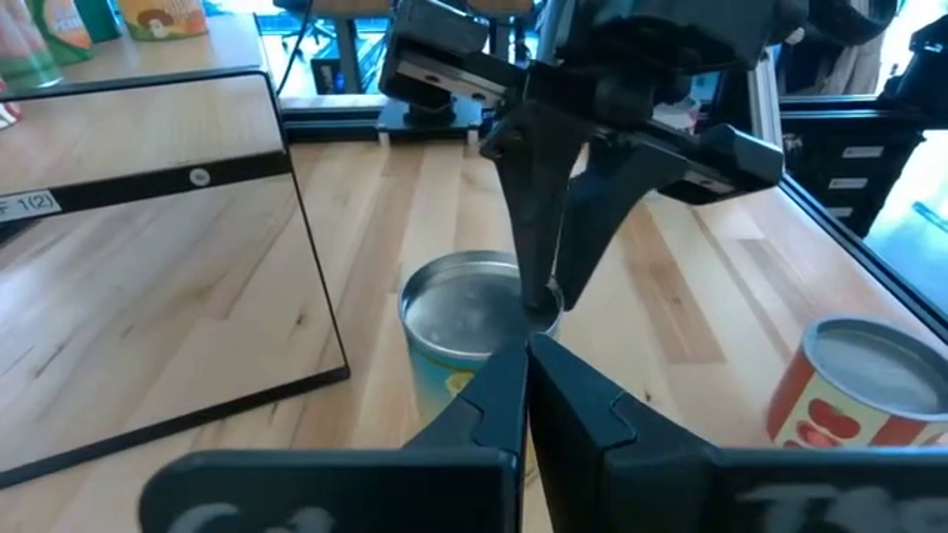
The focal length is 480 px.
1. Should a helper move the can at pixel 861,397 left or right, as seen here, to put it in line with the gripper?
left
2. On the screen, to get to the small white sticker at pixel 31,205, which vertical direction does the can at pixel 861,397 need to take?
up
3. Determine whether the gripper fingers lie to the left or right of the small white sticker at pixel 31,205 in image coordinates.
right
